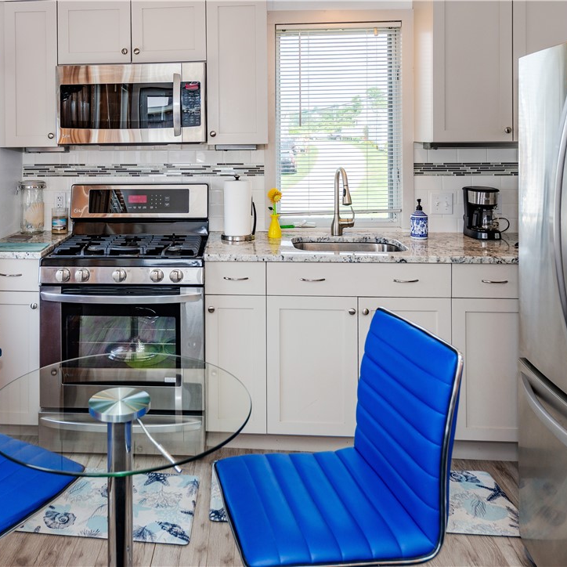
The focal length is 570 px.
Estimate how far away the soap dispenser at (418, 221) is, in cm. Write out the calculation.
Opposite edges: (419, 198), (419, 238)
Real size ≈ 20.8 cm
Size in pixels = 238 − 198 = 40 px
Depth = focal length × real size ÷ size in pixels = 570 × 20.8 ÷ 40 = 296.4 cm
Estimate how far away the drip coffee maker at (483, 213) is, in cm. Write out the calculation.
Opposite edges: (486, 186), (486, 240)
Real size ≈ 27.9 cm
Size in pixels = 240 − 186 = 54 px
Depth = focal length × real size ÷ size in pixels = 570 × 27.9 ÷ 54 = 294.5 cm
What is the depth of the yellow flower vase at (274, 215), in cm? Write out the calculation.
Opposite edges: (274, 187), (274, 240)
Real size ≈ 28.0 cm
Size in pixels = 240 − 187 = 53 px
Depth = focal length × real size ÷ size in pixels = 570 × 28.0 ÷ 53 = 301.1 cm
